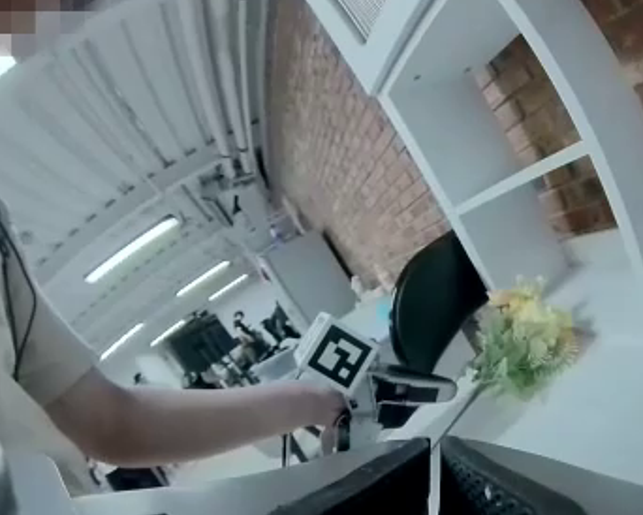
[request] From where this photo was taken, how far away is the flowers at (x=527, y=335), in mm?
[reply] The depth is 285 millimetres.
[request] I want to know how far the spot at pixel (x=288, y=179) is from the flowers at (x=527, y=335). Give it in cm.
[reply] roughly 270.7 centimetres
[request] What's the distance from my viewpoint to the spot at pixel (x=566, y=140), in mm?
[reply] Approximately 419 millimetres.
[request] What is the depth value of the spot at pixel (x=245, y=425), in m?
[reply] Depth: 0.292 metres.
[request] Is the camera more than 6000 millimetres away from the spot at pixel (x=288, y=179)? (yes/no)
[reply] No
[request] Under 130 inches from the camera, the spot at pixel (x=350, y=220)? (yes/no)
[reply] Yes
